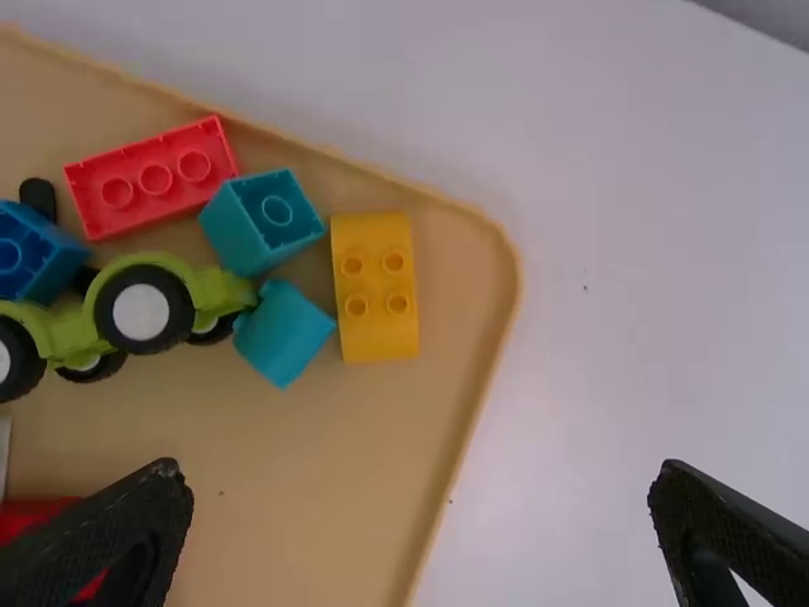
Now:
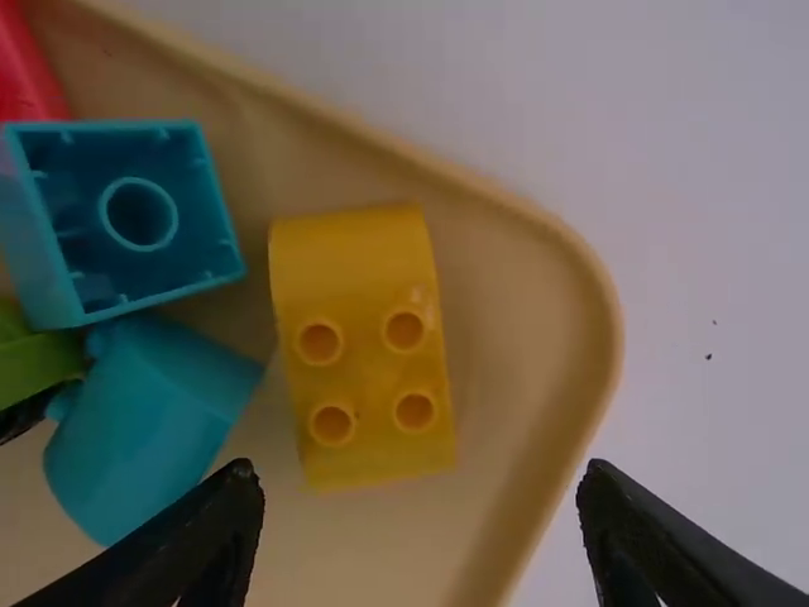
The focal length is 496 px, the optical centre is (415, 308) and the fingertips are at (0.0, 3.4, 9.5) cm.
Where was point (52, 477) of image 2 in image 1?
[248, 355]
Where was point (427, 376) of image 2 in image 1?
[405, 287]
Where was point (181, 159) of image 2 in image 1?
[287, 185]
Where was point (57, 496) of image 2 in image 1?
[253, 365]
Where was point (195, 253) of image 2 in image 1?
[302, 225]
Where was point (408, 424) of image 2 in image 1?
[394, 310]
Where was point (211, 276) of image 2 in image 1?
[313, 233]
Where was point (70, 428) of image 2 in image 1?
[248, 331]
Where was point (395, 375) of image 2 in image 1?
[389, 285]
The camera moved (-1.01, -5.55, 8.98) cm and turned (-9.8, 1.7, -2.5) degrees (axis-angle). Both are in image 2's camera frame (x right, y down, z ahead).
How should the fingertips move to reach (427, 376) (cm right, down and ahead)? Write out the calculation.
In image 1: (405, 287)
Lens distortion: small
With the camera's turn undone = (405, 287) rotated by (9.8, -1.7, 2.5) degrees = (393, 200)
Shift in y = 200 - 376 = -176 px
Pixels from centre = 200 - 308 = -108 px
Depth = (focal length * move down - pixels from centre * move ahead) / shift = (496 * (-5.55) - (-108) * 8.98) / (-176) = (-2752.8 - (-969.84)) / (-176) = -1782.96 / (-176) = 10.1 cm
Right of the camera = (x - centre x) * depth / focal length = (427 - 415) * 10.1 / 496 = 0.2 cm
Down from the camera = (y - centre y) * depth / focal length = (376 - 308) * 10.1 / 496 = 1.4 cm
Offset = (right, down, depth) - fingertips = (0.2, 1.4, 10.1) - (0.0, 3.4, 9.5) = (0.2, -2.0, 0.6) cm
Between the fingers? maybe
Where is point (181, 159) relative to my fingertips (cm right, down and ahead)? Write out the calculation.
In image 1: (287, 185)
Lens distortion: small
With the camera's turn undone = (287, 185) rotated by (9.8, -1.7, 2.5) degrees = (271, 82)
Shift in x = 271 - 181 = 90 px
Pixels from centre = 271 - 415 = -144 px
Depth = (focal length * move right - pixels from centre * move ahead) / shift = (496 * (-1.01) - (-144) * 8.98) / 90 = (-500.96 - (-1293.12)) / 90 = 792.16 / 90 = 8.8 cm
Right of the camera = (x - centre x) * depth / focal length = (181 - 415) * 8.8 / 496 = -4.2 cm
Down from the camera = (y - centre y) * depth / focal length = (159 - 308) * 8.8 / 496 = -2.6 cm
Offset = (right, down, depth) - fingertips = (-4.2, -2.6, 8.8) - (0.0, 3.4, 9.5) = (-4.2, -6.0, -0.7) cm
Between the fingers? no
